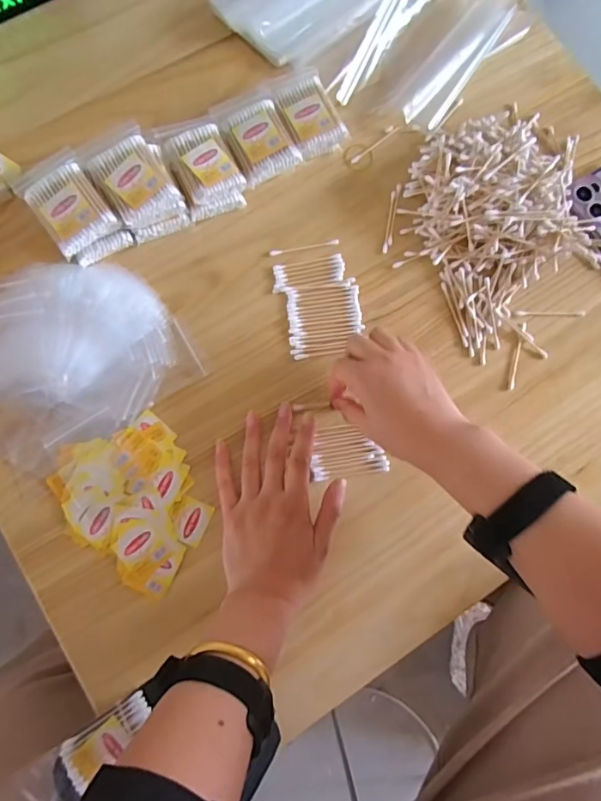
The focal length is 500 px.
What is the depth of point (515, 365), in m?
0.505
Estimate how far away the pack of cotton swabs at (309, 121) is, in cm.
52.3
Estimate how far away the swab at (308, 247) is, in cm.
52.0
